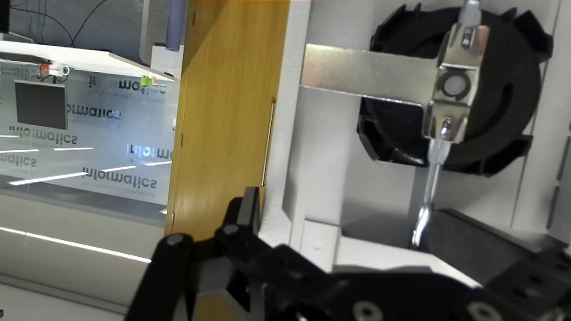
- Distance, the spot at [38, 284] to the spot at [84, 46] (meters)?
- The distance is about 2.292 m.
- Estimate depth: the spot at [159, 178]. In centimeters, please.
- About 270.7 cm.
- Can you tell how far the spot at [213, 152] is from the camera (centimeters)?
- That's 252.1 cm.
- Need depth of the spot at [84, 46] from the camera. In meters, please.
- 2.666 m.
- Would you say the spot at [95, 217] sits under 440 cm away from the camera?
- yes
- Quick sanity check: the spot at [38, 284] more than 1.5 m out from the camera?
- yes
